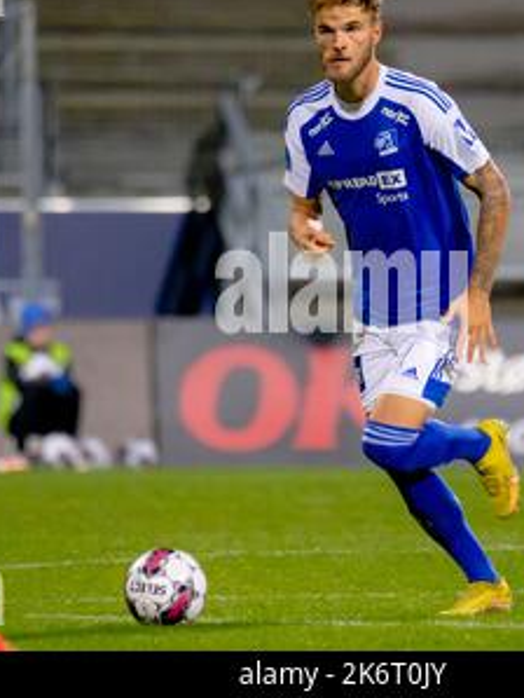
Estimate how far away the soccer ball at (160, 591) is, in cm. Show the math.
Edges: (123, 586), (207, 586)
True size ≈ 29.4 cm
Size in pixels = 207 - 123 = 84 px
Focal length ≈ 4920 px
Distance from the camera = focal length * true size / size in pixels = 4920 * 29.4 / 84 = 1722.0 cm
